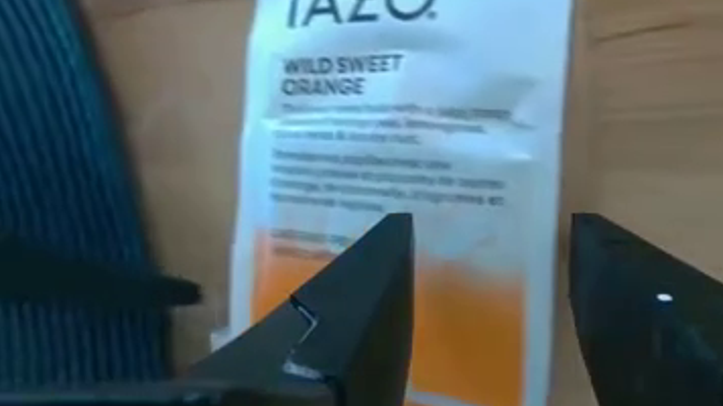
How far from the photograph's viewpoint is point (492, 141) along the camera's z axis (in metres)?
0.112

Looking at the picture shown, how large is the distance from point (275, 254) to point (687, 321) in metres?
0.088

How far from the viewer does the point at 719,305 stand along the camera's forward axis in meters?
0.070

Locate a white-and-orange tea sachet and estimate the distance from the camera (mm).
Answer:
(407, 120), 120 mm

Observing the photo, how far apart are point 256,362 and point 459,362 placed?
64mm

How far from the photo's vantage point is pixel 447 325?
0.120m

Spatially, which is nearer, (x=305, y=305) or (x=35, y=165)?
(x=305, y=305)

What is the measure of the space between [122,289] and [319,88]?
0.184ft

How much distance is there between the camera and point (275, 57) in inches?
5.27

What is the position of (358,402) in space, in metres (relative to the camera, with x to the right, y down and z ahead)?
(0.000, 0.019, 0.065)

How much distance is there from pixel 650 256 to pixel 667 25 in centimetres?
3.7

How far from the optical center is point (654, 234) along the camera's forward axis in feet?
0.328

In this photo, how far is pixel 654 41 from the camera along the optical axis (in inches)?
3.80

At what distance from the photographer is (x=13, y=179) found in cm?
17.8

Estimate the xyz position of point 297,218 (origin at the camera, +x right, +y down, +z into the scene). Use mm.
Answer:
(-12, 3, 135)

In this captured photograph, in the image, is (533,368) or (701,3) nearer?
(701,3)

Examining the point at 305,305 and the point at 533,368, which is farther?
the point at 533,368

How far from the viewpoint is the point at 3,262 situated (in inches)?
5.12
